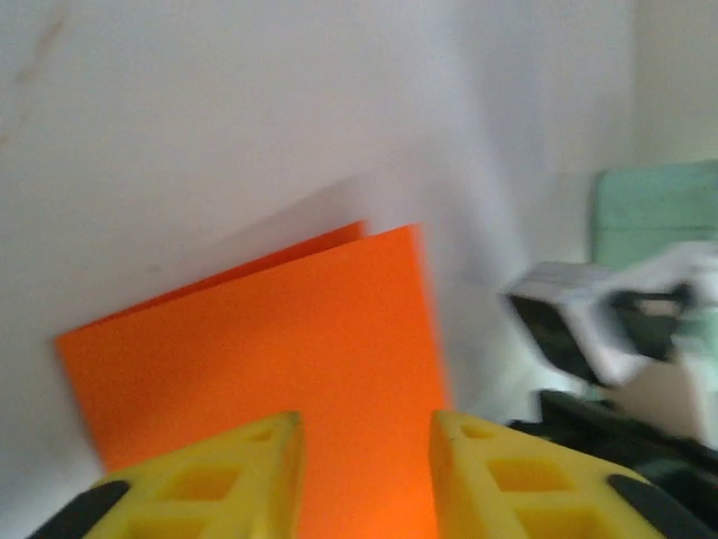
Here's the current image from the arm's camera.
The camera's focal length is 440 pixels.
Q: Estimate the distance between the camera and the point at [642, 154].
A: 49.1 centimetres
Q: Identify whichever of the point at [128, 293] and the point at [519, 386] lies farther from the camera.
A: the point at [519, 386]
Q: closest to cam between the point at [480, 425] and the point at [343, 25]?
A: the point at [480, 425]
